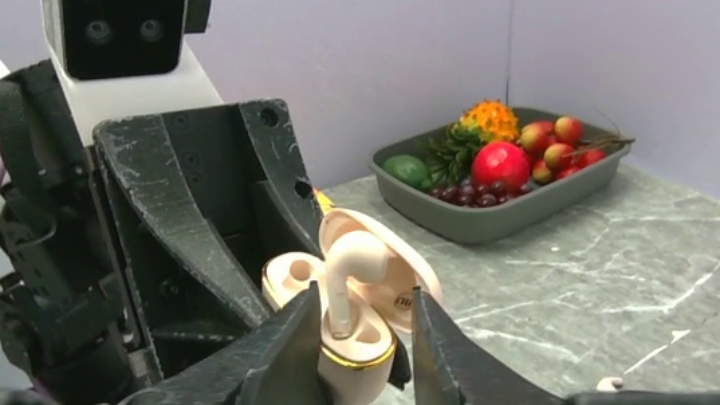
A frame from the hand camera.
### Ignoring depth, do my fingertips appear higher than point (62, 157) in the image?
No.

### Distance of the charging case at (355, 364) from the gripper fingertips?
Approx. 16mm.

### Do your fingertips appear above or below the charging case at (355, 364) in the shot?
Above.

